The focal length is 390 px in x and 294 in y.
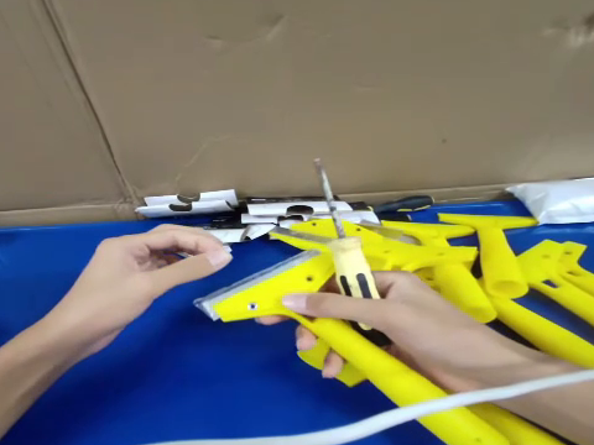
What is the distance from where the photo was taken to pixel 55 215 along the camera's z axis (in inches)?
18.61

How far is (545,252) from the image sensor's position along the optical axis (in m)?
0.422

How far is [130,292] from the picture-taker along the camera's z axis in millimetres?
235

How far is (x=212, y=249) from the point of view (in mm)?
294

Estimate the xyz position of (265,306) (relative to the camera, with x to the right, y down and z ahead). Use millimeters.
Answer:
(-23, 80, 274)

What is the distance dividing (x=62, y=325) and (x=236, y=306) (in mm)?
118

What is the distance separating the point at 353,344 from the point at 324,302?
0.043 meters

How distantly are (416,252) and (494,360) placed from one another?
18.2cm

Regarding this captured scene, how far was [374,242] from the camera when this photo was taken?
0.427 m

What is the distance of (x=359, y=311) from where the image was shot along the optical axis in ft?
0.823

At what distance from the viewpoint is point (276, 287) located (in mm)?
281

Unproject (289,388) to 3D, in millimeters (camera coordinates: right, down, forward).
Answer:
(-8, 201, 349)

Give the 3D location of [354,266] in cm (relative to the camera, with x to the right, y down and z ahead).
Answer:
(3.6, 3.9, 26.9)

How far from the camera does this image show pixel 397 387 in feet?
0.812

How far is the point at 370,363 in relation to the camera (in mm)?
253
